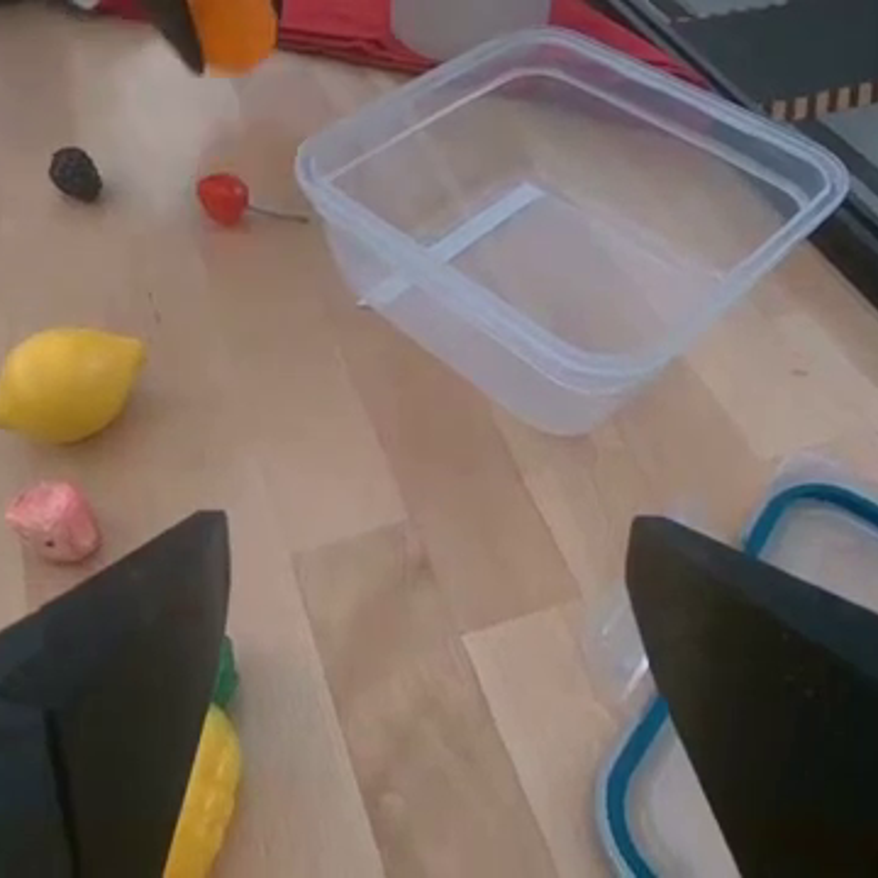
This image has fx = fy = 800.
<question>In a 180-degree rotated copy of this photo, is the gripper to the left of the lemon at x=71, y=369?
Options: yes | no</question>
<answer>yes</answer>
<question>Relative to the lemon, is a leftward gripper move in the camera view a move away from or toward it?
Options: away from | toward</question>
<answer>toward</answer>
